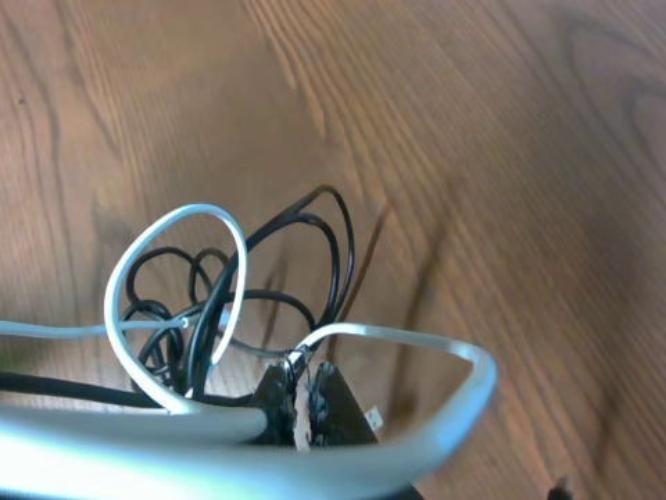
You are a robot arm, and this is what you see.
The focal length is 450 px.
How far is the spot at 294,140 from me, looking through this camera in centimeters? Roughly is fine. Digits only.
=> 42
What's the 3D distance the spot at 63,47 to the spot at 475,296 in centimeters? Roughly is fine. Digits only.
=> 51
Depth order question: does the spot at 475,296 come after the spot at 297,114 going away from the camera? Yes or no?
=> no
What is the depth value of the spot at 63,47 in centimeters? Roughly is fine. Digits only.
=> 49
Estimate the camera's range to the spot at 282,121. Use centimeters. Roughly is fine. Digits only.
=> 42
Give me the range from the camera to the spot at 28,243. Use centimeters. Roughly is fine. Digits only.
=> 40
What's the depth of the spot at 214,150 in this frame in centimeters? Roughly is fine. Digits only.
=> 42
